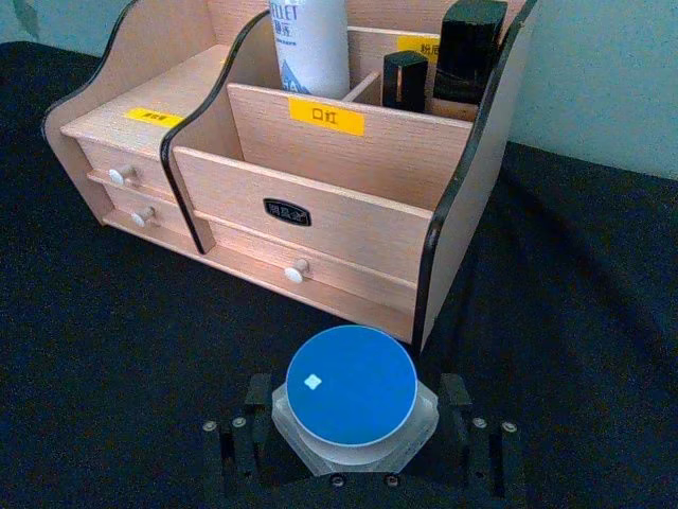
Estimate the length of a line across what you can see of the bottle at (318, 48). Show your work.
Actual size ~ 4.2 cm
Opposite edges: (277, 50), (346, 47)
Apparent size = sqrt((346 - 277)**2 + (50 - 47)**2) = 69 px
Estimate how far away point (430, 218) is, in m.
0.183
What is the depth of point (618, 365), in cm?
22.1
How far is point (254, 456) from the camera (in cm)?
12.3
